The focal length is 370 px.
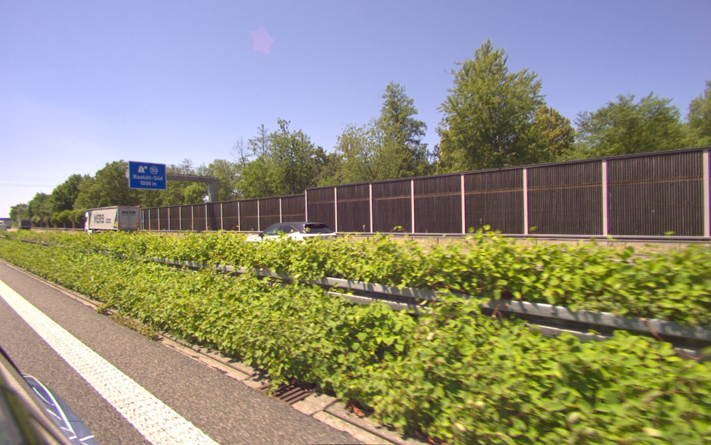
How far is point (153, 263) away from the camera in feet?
28.6

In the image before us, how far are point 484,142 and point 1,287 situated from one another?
982 inches

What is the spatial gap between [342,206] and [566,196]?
17315 millimetres

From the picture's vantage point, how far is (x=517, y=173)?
74.5 feet

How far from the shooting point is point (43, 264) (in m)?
11.5

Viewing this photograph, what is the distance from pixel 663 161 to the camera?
59.6ft

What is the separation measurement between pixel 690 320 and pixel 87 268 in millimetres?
11618

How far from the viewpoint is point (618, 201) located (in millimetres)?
19415

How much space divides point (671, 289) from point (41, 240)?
23.1m

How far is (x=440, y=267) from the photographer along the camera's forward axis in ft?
13.0

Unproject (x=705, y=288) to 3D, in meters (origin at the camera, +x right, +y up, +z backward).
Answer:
(2.50, -0.46, -2.60)

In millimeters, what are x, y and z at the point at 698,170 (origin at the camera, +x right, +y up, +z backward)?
(16429, 2301, -17409)

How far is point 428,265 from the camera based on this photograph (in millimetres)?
3985

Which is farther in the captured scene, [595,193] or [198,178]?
[198,178]

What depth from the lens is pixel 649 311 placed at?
2785mm

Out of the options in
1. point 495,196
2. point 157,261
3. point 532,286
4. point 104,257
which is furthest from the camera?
point 495,196

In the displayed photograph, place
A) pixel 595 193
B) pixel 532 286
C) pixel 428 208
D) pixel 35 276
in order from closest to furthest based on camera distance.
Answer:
pixel 532 286
pixel 35 276
pixel 595 193
pixel 428 208

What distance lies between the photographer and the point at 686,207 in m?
17.7

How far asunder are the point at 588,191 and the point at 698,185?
4.43 metres

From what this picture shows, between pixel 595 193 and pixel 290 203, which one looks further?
pixel 290 203

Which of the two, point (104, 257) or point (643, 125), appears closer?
point (104, 257)

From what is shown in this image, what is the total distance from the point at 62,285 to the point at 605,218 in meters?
23.6

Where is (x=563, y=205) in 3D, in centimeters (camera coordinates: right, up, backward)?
(1220, 86, -2108)
